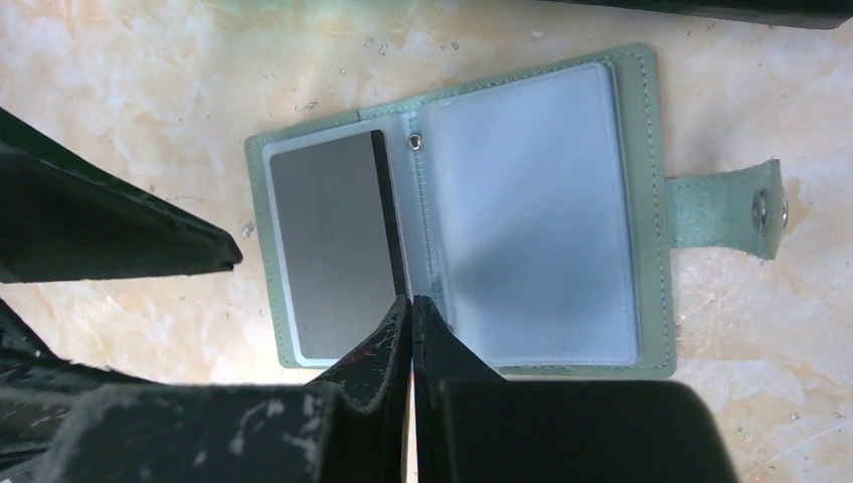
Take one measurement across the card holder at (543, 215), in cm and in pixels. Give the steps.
True size ≈ 19.3 cm
Opposite edges: (267, 277), (780, 188)
Apparent size = √((780 − 267)² + (277 − 188)²) = 521 px
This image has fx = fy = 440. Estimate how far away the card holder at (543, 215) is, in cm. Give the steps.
Depth = focal length × true size ÷ apparent size = 440 × 19.3 ÷ 521 = 16.3 cm
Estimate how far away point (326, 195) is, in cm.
18.1
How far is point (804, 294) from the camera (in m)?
0.12
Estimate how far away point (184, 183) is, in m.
0.21
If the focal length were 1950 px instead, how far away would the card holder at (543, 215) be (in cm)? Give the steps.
Depth = focal length × true size ÷ apparent size = 1950 × 19.3 ÷ 521 = 72.2 cm
